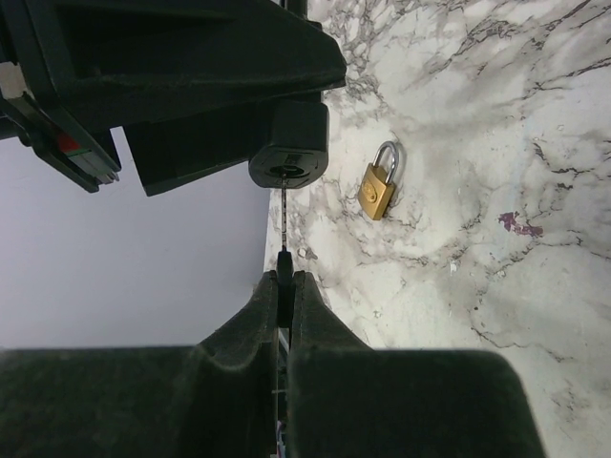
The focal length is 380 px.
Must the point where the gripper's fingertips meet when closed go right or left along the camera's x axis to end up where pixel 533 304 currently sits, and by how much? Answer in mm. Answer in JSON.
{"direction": "right", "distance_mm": 108}

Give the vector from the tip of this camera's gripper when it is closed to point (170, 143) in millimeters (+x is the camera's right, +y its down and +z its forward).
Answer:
(-55, -58, 16)

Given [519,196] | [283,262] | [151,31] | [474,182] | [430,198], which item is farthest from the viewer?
[430,198]

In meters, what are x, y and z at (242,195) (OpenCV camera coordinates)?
(-0.124, -0.069, 0.709)

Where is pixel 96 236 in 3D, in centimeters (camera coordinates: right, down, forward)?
(-36.6, 0.8, 64.2)

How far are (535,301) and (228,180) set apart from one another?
598 millimetres

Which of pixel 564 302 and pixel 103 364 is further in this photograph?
pixel 564 302

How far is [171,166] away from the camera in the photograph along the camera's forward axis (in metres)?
0.165

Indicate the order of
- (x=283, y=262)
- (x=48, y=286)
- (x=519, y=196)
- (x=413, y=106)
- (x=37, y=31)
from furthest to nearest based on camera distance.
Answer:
(x=48, y=286) → (x=413, y=106) → (x=519, y=196) → (x=283, y=262) → (x=37, y=31)

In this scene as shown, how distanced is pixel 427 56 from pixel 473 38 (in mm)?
43

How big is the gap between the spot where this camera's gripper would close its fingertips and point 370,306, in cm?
17.6

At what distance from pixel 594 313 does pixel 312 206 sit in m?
0.334

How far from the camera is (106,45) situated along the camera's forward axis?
0.100 meters

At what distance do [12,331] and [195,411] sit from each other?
0.786 meters

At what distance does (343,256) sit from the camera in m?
0.366

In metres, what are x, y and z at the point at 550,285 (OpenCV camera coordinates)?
(0.105, 0.023, 0.161)

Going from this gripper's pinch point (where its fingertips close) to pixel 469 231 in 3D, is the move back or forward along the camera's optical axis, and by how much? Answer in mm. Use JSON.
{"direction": "forward", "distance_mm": 59}

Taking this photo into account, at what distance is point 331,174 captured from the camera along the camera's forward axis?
402mm

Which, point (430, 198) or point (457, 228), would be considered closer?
point (457, 228)

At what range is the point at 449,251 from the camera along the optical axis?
0.223 metres

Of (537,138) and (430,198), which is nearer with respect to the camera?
(537,138)

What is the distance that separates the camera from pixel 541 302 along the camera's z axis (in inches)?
6.46

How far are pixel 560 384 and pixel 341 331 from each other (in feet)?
0.413

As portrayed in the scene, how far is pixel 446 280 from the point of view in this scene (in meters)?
0.224

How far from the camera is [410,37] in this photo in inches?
10.59

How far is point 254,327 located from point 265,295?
0.027 m

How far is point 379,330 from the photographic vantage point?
0.295 meters
